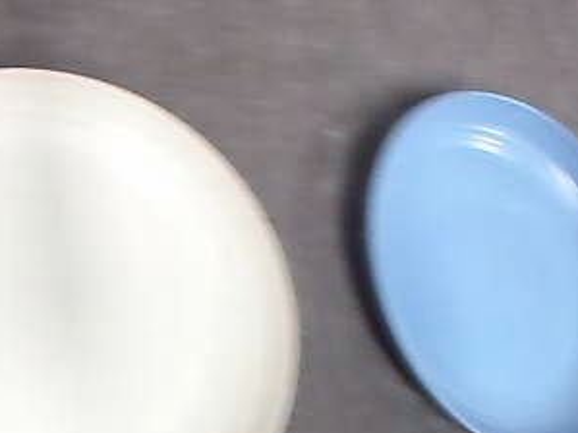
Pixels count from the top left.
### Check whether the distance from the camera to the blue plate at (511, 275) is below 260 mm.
No

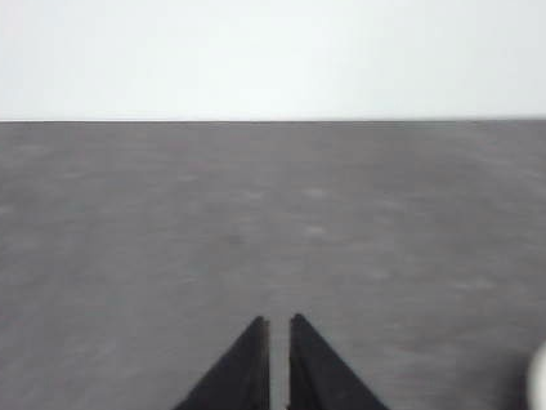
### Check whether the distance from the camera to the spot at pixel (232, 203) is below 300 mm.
No

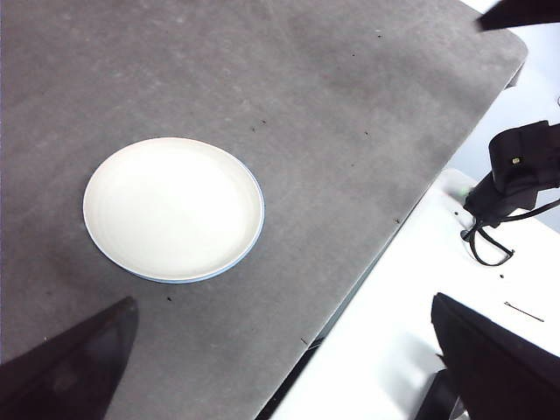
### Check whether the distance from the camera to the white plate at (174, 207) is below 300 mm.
No

